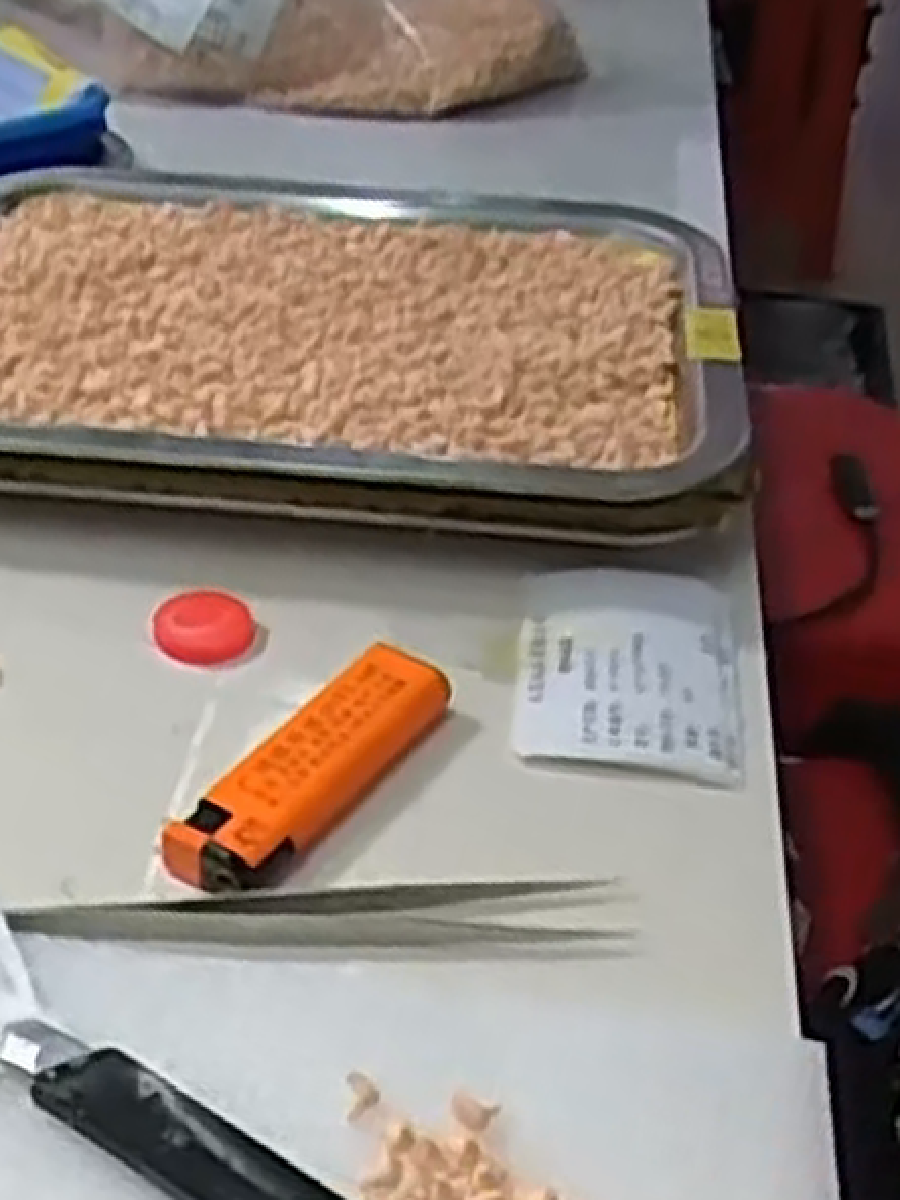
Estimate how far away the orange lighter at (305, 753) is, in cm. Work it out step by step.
Edges: (185, 884), (436, 666)
Actual size across the line of sight: about 7.5 cm
Apparent size = sqrt((436 - 185)^2 + (884 - 666)^2) = 332 px
Focal length: about 1550 px
Distance from the camera = focal length * actual size / apparent size = 1550 * 7.5 / 332 = 35.0 cm
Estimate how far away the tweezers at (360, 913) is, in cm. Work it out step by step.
Edges: (9, 925), (633, 909)
Actual size across the line of sight: about 12.7 cm
Apparent size = sqrt((633 - 9)^2 + (925 - 909)^2) = 624 px
Distance from the camera = focal length * actual size / apparent size = 1550 * 12.7 / 624 = 31.5 cm
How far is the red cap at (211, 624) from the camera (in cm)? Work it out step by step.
Edges: (151, 628), (259, 628)
Actual size across the line of sight: about 2.8 cm
Apparent size = 259 - 151 = 108 px
Distance from the camera = focal length * actual size / apparent size = 1550 * 2.8 / 108 = 40.2 cm
